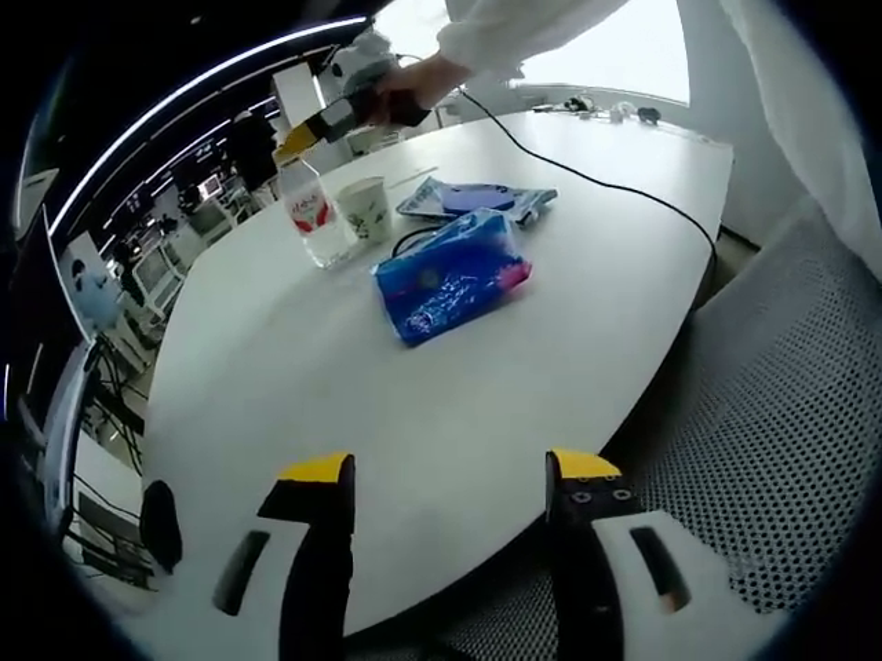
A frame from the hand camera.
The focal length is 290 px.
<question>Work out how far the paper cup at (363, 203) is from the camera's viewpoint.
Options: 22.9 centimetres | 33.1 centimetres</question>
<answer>33.1 centimetres</answer>
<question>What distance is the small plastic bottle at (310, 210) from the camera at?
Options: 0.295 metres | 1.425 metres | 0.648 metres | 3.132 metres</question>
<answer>0.295 metres</answer>
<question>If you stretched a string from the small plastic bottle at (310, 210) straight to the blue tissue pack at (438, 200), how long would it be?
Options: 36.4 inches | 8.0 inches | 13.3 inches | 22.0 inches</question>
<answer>8.0 inches</answer>
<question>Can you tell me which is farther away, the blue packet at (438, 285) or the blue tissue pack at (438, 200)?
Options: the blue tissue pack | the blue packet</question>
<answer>the blue tissue pack</answer>
